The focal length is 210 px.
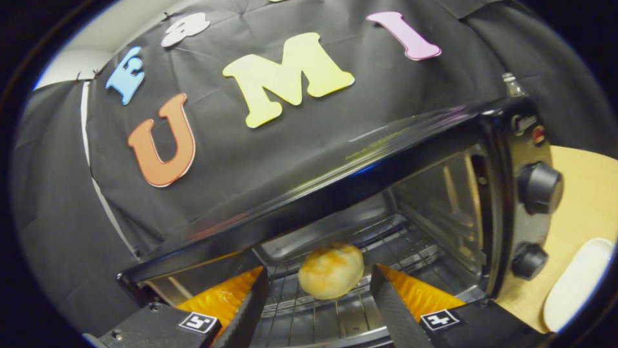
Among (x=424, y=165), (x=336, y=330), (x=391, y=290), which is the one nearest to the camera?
(x=424, y=165)

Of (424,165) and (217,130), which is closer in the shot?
(424,165)

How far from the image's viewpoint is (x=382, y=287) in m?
0.11

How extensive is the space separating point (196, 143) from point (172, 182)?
0.17 metres

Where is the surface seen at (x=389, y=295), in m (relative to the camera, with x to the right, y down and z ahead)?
(0.049, 0.083, 0.097)

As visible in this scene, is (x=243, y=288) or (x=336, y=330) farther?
(x=336, y=330)

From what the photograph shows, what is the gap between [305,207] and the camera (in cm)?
8.4

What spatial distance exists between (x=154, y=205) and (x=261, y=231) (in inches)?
30.04

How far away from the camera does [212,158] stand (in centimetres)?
58.7

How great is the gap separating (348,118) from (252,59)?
0.40m

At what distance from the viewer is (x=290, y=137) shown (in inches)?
22.65

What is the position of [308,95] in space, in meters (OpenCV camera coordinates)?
(-0.003, -0.261, 0.563)

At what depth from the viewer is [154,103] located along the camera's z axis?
56.5 cm

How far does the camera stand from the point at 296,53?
21.86 inches

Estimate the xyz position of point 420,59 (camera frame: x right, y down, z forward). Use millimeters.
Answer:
(365, -450, 513)

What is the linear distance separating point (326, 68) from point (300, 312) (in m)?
0.66

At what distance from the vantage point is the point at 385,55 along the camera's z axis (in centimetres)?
52.7

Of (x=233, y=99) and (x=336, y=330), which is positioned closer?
(x=336, y=330)

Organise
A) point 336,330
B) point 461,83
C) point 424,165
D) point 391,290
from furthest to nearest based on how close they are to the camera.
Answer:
1. point 461,83
2. point 336,330
3. point 391,290
4. point 424,165

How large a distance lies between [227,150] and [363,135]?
0.40 meters

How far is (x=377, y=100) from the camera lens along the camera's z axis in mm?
546

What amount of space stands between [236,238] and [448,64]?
2.763 feet

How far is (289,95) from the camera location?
1.860 ft
